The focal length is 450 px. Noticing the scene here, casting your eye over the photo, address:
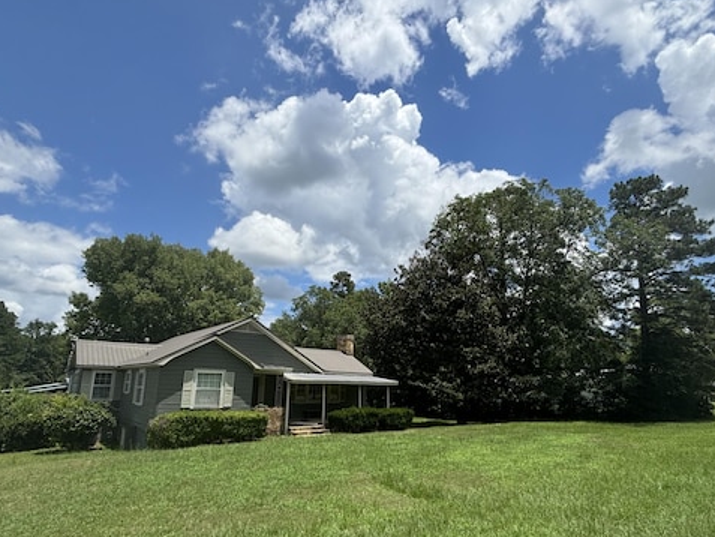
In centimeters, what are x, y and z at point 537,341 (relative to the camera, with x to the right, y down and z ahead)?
(970, 403, 2444)

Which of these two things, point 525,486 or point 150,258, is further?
point 150,258

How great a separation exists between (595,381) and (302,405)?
16.4 meters

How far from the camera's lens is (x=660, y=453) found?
34.7 feet

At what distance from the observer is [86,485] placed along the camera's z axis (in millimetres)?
8627

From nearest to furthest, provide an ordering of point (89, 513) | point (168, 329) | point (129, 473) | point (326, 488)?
1. point (89, 513)
2. point (326, 488)
3. point (129, 473)
4. point (168, 329)

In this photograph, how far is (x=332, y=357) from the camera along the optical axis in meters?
25.2

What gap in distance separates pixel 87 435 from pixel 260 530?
574 inches

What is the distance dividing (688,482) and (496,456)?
3.99 m

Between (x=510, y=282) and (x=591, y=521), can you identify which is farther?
(x=510, y=282)

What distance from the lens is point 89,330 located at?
42.9 m

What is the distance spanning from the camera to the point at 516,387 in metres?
22.5

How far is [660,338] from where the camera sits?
25.1 meters

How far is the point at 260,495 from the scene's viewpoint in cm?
744

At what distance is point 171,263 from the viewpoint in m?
42.4

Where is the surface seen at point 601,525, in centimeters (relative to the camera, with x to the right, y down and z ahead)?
(296, 314, 533)

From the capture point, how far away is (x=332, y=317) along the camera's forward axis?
1804 inches

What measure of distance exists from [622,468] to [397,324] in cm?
1598

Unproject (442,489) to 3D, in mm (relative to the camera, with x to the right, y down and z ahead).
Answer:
(1441, 3766, 7430)

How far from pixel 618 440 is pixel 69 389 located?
1007 inches

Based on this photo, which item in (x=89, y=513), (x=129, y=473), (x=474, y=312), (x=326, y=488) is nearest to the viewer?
(x=89, y=513)

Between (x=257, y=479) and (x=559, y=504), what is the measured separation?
557 centimetres

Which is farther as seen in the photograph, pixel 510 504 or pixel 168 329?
pixel 168 329
